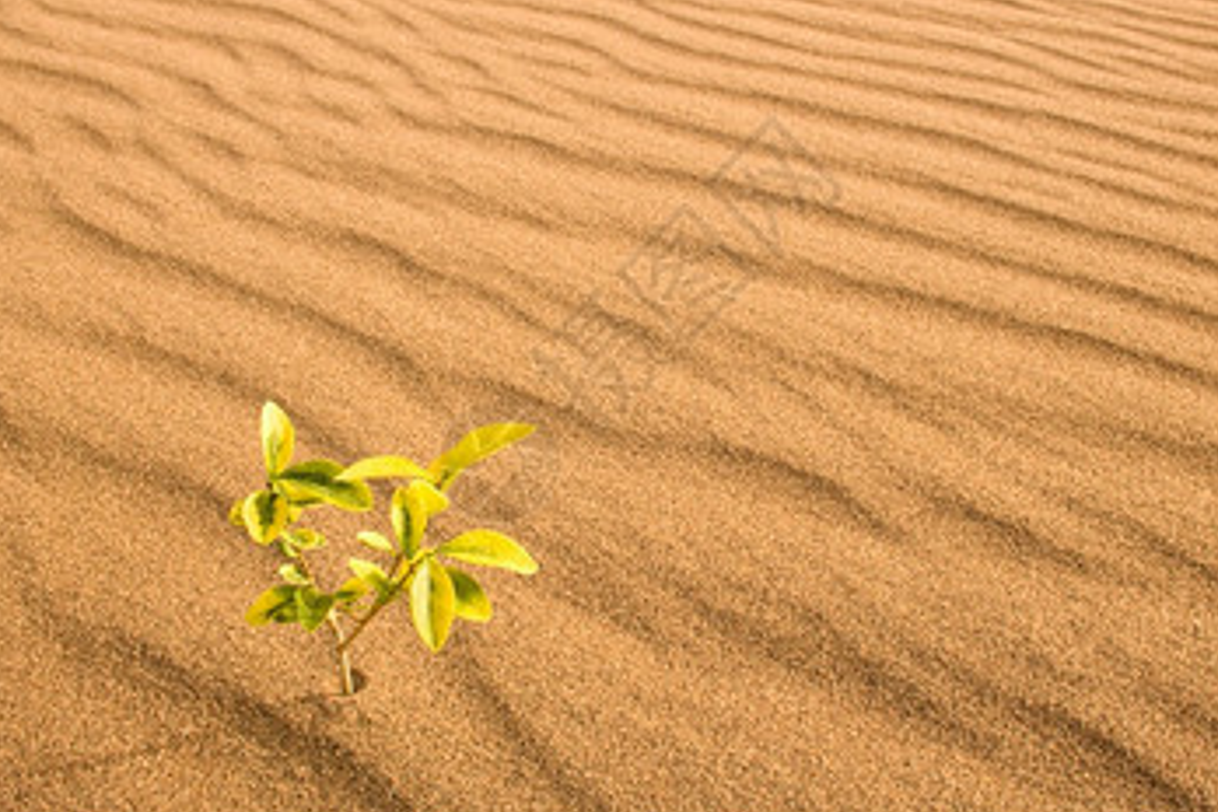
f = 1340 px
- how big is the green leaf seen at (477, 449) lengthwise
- ~2.1 inches
